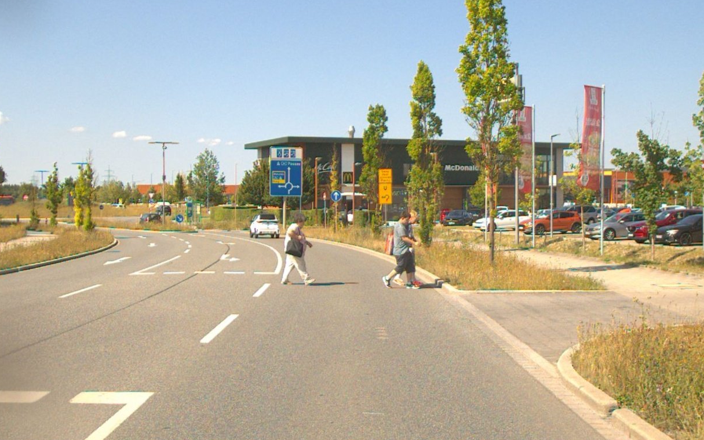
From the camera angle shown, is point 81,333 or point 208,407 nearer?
point 208,407

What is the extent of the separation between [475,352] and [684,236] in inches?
1464

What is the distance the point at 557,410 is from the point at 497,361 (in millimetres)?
2515

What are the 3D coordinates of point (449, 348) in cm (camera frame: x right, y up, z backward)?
(112, -142, -1086)

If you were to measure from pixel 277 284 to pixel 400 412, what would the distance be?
1231 centimetres

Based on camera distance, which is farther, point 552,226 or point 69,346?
point 552,226

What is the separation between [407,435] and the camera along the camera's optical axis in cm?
655

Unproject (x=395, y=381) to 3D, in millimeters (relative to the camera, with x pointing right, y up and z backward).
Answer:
(399, -1417, -8642)

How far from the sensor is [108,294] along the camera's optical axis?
1749 centimetres

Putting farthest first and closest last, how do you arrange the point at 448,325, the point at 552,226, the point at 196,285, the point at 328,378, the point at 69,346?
the point at 552,226
the point at 196,285
the point at 448,325
the point at 69,346
the point at 328,378

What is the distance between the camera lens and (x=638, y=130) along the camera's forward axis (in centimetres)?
3427

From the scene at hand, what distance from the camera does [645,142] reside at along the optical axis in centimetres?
3420

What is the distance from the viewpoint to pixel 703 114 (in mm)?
29269

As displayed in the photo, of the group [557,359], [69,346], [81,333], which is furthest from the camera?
[81,333]

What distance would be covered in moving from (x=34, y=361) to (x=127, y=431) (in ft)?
10.9

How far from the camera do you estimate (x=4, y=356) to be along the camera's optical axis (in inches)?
386

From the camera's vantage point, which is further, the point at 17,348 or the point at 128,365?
the point at 17,348

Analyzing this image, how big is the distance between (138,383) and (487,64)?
16.1 m

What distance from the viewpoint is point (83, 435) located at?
6.47 m

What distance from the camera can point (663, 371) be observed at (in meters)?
7.75

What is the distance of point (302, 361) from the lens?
9.81 meters

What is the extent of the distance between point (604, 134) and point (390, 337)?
28.6 m

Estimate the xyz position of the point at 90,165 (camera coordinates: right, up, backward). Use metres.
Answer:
(-17.14, 3.41, -60.97)
